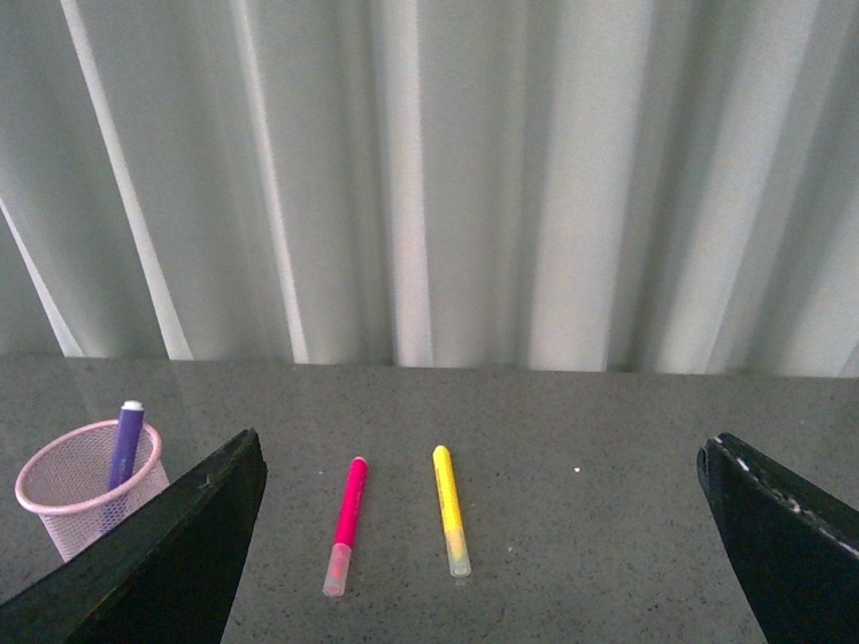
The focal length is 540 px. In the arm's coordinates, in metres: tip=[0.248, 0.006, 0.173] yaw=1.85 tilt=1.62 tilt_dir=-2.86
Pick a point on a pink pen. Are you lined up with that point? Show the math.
Pink pen: at (346, 526)
Going straight down, the gripper lands: below the picture
Error right in the picture ≈ -0.084 m
Error up in the picture ≈ 0.231 m
Picture right, in the arm's axes = (cos(yaw), sin(yaw)) = (cos(1.85), sin(1.85)) = (-0.276, 0.961)
Picture up, in the arm's axes = (-sin(yaw), cos(yaw)) = (-0.961, -0.276)
Move = error right * picture right + error up * picture up = -0.084 * (-0.276, 0.961) + 0.231 * (-0.961, -0.276) = (-0.199, -0.144) m
Target = tip + move = (0.248, 0.006) + (-0.199, -0.144) = (0.049, -0.138) m
Distance to move = sqrt((-0.199)^2 + (-0.144)^2) = 0.246 m
Lined up (within 0.02 m)? 0.246 >= 0.02, so no
